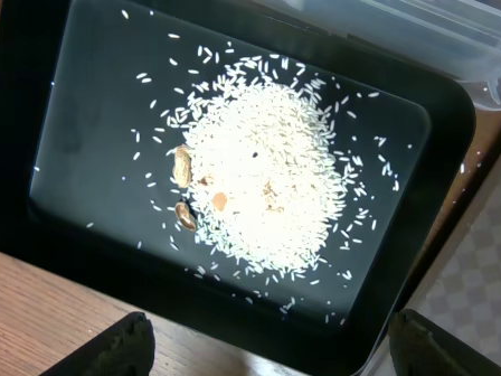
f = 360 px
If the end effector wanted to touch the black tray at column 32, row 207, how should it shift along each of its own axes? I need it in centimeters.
Shift 17.4 centimeters left, 4.9 centimeters down and 16.8 centimeters forward.
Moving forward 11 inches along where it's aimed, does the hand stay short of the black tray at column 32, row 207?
no
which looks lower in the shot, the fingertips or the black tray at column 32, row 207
In the shot, the fingertips appear lower than the black tray at column 32, row 207.
